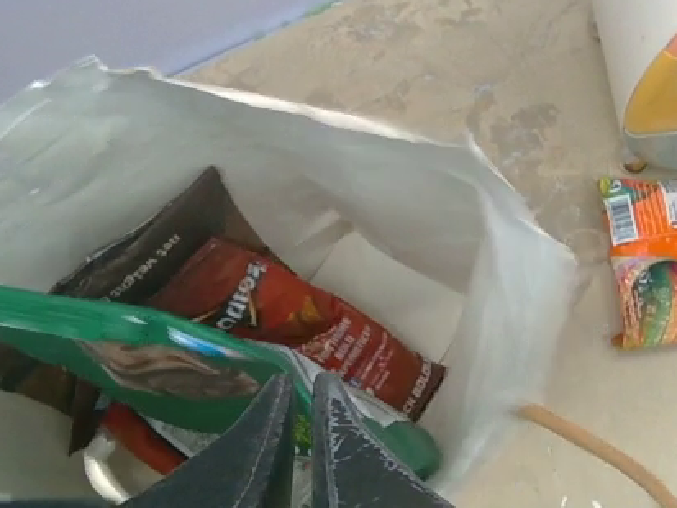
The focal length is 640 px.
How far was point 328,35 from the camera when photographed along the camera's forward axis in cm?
58.6

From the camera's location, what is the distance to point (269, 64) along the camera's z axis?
0.586 meters

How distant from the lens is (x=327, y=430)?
10.3cm

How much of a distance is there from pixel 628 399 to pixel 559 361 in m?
0.054

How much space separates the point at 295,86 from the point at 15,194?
0.317 metres

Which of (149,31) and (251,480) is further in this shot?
(149,31)

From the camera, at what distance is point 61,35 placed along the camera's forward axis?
52.5 cm

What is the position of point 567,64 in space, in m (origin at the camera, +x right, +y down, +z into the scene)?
(0.193, -0.159, 0.541)

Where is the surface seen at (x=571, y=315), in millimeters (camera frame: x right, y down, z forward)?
(175, 46, 477)

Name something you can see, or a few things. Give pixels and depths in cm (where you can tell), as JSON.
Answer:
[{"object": "brown chip bag", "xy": [194, 220]}, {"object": "green packet", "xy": [118, 353]}, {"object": "twine handle", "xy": [610, 454], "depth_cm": 43.8}]

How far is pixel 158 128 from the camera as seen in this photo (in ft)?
0.976

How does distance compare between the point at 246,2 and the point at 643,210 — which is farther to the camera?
the point at 246,2

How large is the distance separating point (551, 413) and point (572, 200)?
0.168m

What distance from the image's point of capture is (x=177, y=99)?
10.99 inches

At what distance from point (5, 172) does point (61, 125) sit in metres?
0.037

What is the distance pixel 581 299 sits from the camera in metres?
0.479

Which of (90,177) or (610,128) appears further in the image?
(610,128)

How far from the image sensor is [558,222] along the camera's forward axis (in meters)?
0.500
